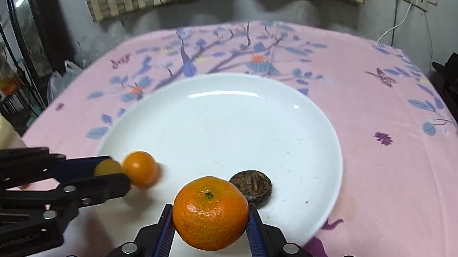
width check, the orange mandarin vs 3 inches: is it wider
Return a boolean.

False

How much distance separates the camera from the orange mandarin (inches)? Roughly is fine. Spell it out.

Four inches

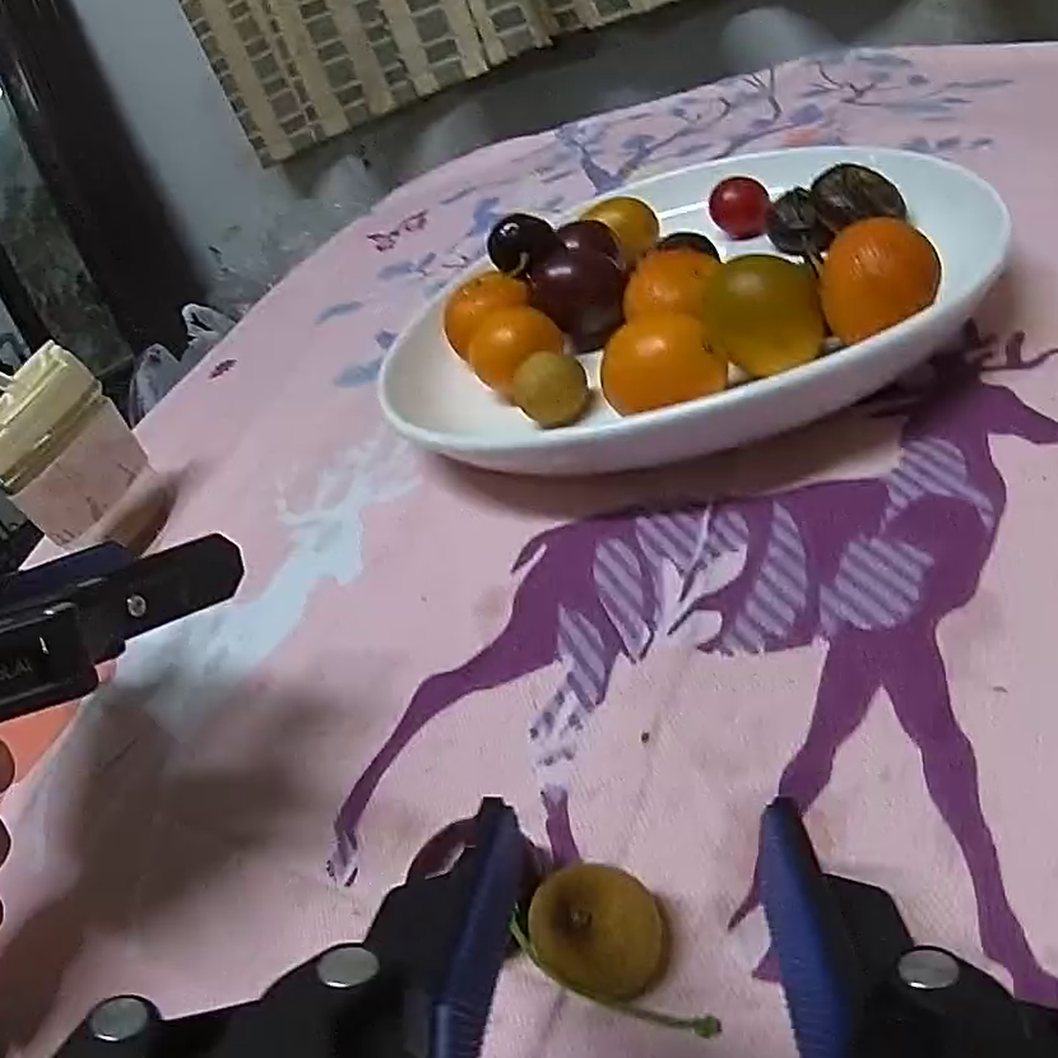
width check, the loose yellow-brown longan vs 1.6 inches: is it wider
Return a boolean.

False

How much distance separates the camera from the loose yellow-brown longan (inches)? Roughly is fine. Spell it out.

Five inches

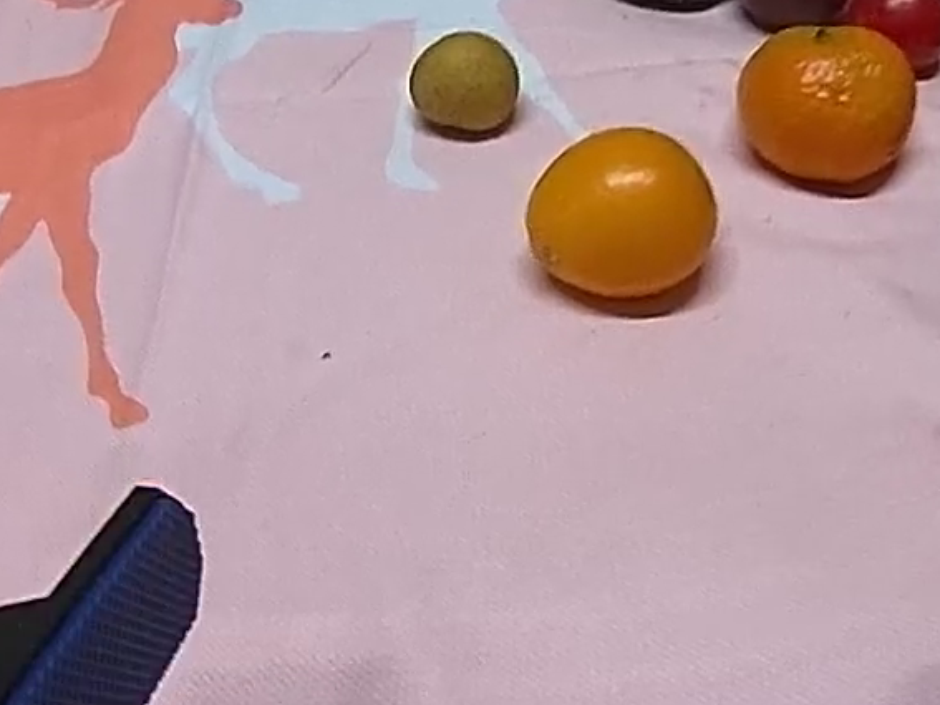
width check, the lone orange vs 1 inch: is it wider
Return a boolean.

True

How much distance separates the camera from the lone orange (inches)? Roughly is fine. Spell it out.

Eight inches

